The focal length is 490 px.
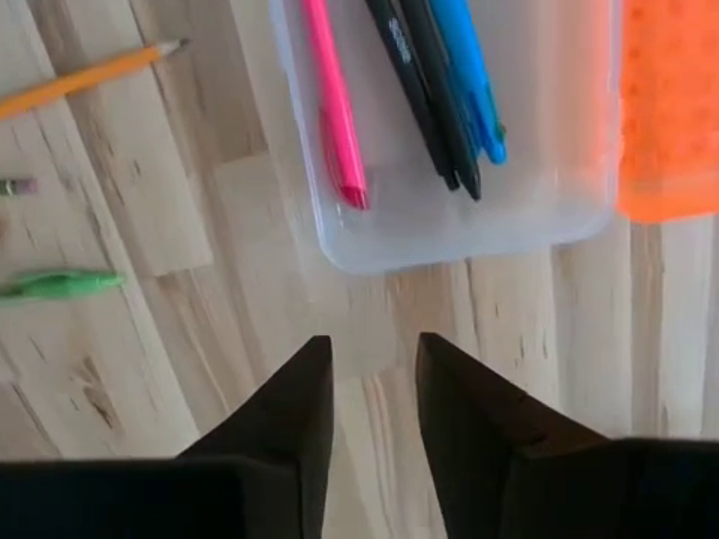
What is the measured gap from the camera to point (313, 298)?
26.7cm

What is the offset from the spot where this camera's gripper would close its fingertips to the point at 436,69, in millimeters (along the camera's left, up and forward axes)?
(-31, 107, 107)

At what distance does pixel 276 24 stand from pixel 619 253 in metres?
0.216

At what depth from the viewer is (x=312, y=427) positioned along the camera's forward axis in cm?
6.8

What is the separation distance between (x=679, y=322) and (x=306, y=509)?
0.302 metres

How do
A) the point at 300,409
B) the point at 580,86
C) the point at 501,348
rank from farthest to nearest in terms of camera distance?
the point at 501,348, the point at 580,86, the point at 300,409

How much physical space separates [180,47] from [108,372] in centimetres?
18.2

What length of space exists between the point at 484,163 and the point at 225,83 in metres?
0.132

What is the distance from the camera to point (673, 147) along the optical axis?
252 mm

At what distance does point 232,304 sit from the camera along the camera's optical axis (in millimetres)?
263

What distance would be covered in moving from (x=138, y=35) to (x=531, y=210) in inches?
8.21

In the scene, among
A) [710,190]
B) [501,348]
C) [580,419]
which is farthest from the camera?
[580,419]

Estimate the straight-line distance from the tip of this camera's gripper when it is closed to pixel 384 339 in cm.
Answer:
17.2

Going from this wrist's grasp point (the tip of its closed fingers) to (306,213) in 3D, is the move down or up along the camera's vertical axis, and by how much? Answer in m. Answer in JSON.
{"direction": "up", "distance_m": 0.047}

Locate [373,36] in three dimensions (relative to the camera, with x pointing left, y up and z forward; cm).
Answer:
(-0.6, 10.7, 22.2)

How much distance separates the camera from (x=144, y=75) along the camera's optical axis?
21.9 centimetres

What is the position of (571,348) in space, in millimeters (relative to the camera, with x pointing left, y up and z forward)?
(-124, -46, 295)

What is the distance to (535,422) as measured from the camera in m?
0.066

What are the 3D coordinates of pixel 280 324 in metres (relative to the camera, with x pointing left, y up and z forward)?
(0.045, -0.031, 0.271)

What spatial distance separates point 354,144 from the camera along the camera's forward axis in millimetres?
230

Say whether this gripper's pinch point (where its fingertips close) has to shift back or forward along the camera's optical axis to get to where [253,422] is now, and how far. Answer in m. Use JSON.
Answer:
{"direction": "back", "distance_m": 0.045}

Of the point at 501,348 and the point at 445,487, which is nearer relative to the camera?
the point at 445,487

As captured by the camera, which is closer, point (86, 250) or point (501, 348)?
point (86, 250)

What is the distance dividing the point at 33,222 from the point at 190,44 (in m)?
0.122

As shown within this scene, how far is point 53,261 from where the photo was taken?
0.801 feet

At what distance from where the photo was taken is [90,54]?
0.213 meters

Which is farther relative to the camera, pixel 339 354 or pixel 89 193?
pixel 339 354
